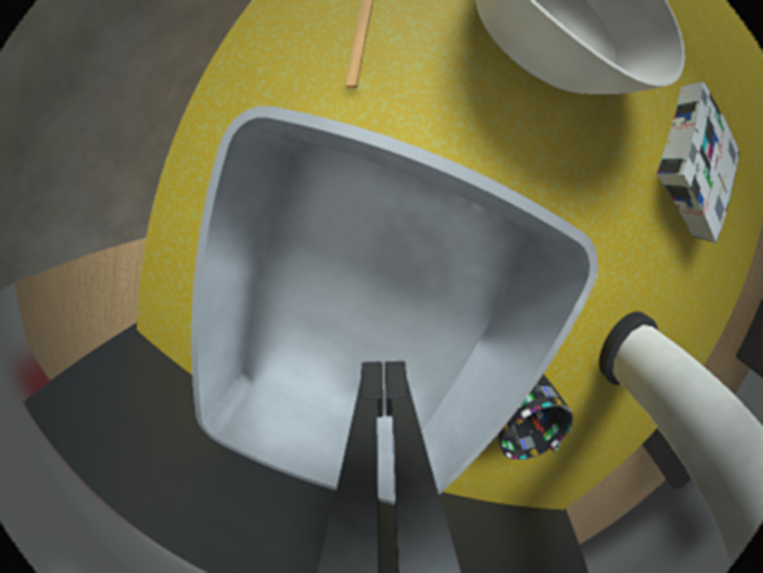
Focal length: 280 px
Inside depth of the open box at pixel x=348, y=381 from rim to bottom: 8.9 cm
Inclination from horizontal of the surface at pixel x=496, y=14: 80 deg
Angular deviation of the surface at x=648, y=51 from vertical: 10 deg
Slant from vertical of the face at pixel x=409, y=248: 90 deg
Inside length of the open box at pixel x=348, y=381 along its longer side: 24.2 cm
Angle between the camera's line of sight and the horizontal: 71 deg
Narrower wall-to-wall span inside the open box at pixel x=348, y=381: 20.4 cm
